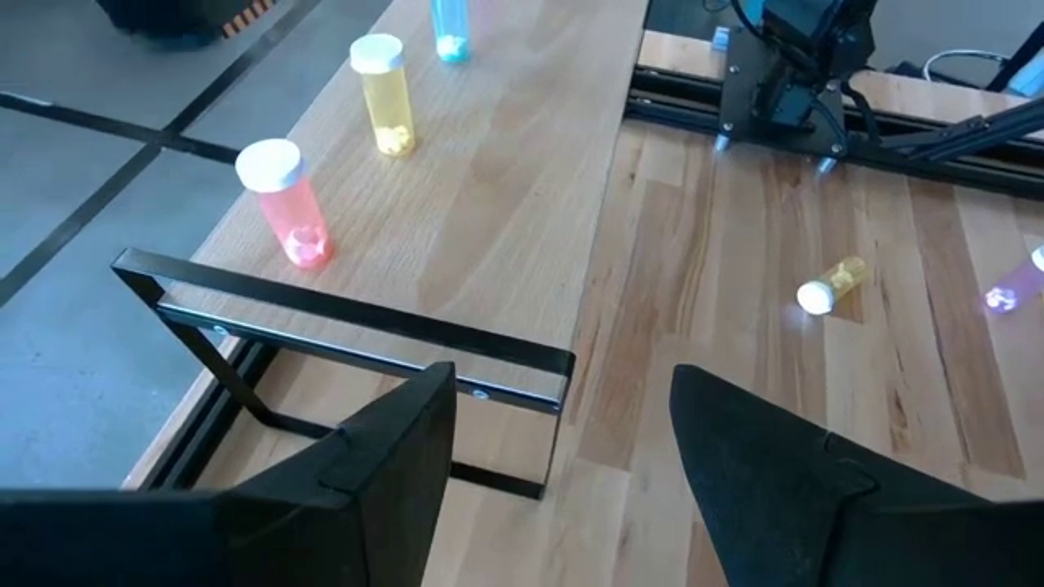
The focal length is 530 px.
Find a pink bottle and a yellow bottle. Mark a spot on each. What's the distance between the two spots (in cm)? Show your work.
Pink bottle: pixel (269, 163), depth ≈ 22.1 cm
Yellow bottle: pixel (376, 51), depth ≈ 27.2 cm
Gap across the image ≈ 7.7 cm
Depth gap = 27.2 − 22.1 = 5.1 cm
Distance = √(gap across the image² + depth gap²) = √(7.7² + 5.1²) = 9.2 cm
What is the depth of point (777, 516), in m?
0.072
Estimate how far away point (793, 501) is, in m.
0.068
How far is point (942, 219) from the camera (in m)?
0.500
